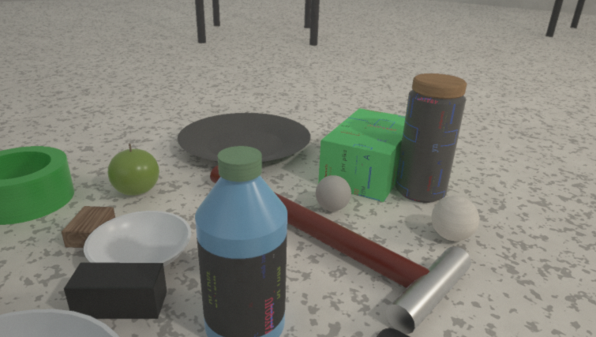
1. If you stretched a string from the bottle at (242, 255) straight to the block at (85, 225), how long would it be?
24 centimetres
2. Depth of the surface at (387, 312) minus depth of the bottle at (242, 255)?
7 centimetres
3. distance camera the ball at (455, 218)
45 centimetres
4. Depth of the surface at (570, 26) from the viewer?
204 centimetres
